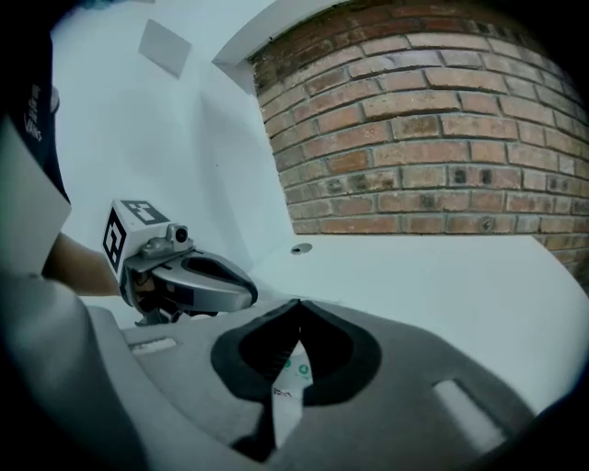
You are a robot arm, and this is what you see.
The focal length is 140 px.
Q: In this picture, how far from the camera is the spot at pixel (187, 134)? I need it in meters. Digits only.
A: 0.247
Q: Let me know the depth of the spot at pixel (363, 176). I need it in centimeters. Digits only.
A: 33.2
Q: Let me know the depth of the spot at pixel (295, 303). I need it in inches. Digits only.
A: 4.2
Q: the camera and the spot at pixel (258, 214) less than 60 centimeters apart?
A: yes
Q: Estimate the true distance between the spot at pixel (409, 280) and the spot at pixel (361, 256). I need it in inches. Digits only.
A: 4.9
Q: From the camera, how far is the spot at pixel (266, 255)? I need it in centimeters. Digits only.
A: 44.5
